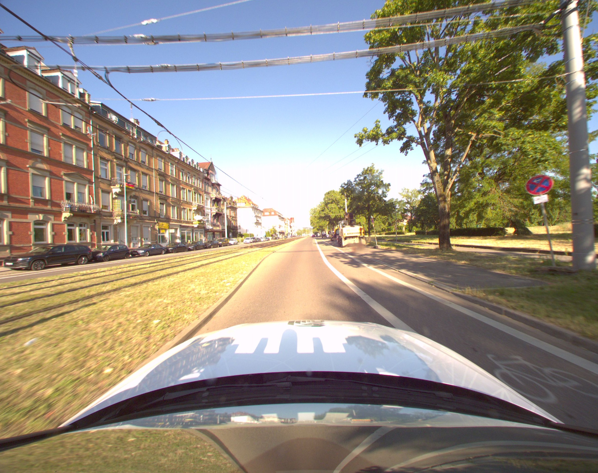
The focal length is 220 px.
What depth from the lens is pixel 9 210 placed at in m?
17.2

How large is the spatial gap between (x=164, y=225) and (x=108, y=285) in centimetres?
3142

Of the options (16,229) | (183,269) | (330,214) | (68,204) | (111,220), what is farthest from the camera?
(330,214)

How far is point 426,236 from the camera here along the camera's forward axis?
31.4 metres

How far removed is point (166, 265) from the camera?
42.2 ft

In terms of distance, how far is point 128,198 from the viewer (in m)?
28.5

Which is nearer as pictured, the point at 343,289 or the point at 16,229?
the point at 343,289

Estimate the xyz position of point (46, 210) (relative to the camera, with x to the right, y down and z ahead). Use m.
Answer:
(-22.43, -2.09, 19.56)

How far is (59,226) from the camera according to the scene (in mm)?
20587

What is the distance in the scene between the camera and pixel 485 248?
47.1 ft

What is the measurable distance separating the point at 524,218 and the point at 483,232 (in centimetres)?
354

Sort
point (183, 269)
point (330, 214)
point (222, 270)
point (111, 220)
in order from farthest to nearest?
point (330, 214), point (111, 220), point (183, 269), point (222, 270)

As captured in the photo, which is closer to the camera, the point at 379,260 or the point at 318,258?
the point at 379,260

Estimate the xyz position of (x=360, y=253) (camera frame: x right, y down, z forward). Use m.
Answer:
(4.72, 1.47, 18.29)

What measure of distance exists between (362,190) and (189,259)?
2270 cm

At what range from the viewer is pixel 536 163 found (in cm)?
1117

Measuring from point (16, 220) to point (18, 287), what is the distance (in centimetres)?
1665

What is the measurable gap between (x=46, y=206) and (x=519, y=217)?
39.9 m

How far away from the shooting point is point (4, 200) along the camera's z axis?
1699 centimetres

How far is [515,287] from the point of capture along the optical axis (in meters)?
5.48

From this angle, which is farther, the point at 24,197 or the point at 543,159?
the point at 24,197

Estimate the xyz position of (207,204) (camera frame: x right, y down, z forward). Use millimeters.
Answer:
(-21562, -6826, 50297)

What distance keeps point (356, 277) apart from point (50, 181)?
28.0 meters
